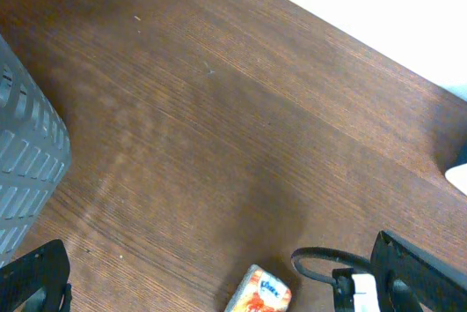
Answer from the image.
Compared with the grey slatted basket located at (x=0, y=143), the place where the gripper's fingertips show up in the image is lower.
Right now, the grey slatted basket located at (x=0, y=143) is 16 centimetres from the gripper tips.
